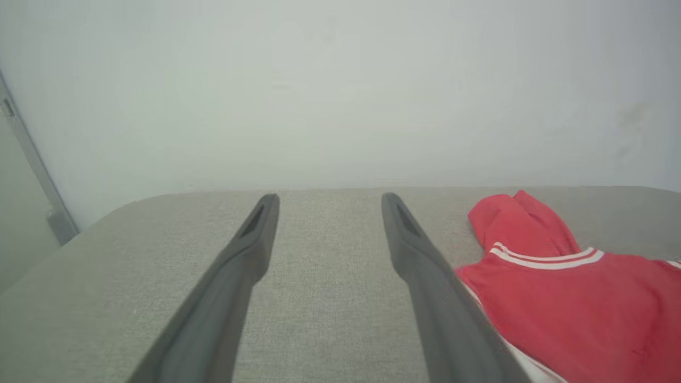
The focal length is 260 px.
Question: I'd like the distance from the camera to the surface at [402, 262].
Answer: ~81 millimetres

Question: How far off is the garment at pixel [574, 298] from whoever took this picture?
Answer: ~210 millimetres

Question: What distance is the surface at [307, 194] from the camera at?
Answer: ~453 millimetres

Question: Which is the more distant of the surface at [132, 206] and the surface at [584, 344]?
Answer: the surface at [132, 206]

